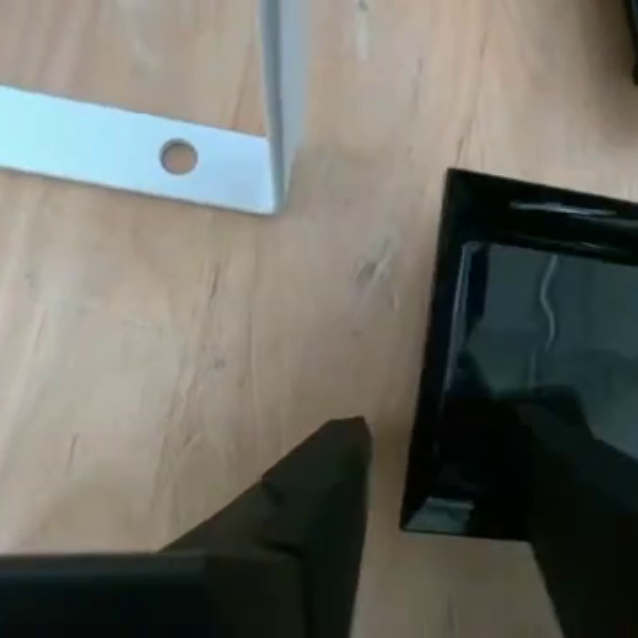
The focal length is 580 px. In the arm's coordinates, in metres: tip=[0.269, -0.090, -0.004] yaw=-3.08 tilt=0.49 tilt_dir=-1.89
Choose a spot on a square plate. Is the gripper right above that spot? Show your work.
Square plate: at (589, 362)
Going straight down, the gripper lands at: (433, 423)
Error right in the picture: about 0.027 m
Error up in the picture: about 0.011 m
Picture right, in the arm's axes = (cos(yaw), sin(yaw)) = (cos(-3.08), sin(-3.08)) = (-0.998, -0.062)
Picture up, in the arm's axes = (-sin(yaw), cos(yaw)) = (0.062, -0.998)
Move = error right * picture right + error up * picture up = 0.027 * (-0.998, -0.062) + 0.011 * (0.062, -0.998) = (-0.026, -0.013) m
Goal = tip + move = (0.269, -0.090) + (-0.026, -0.013) = (0.243, -0.103) m
Distance to move = sqrt((-0.026)^2 + (-0.013)^2) = 0.029 m
Lined up (within 0.02 m)? 0.029 >= 0.02, so no
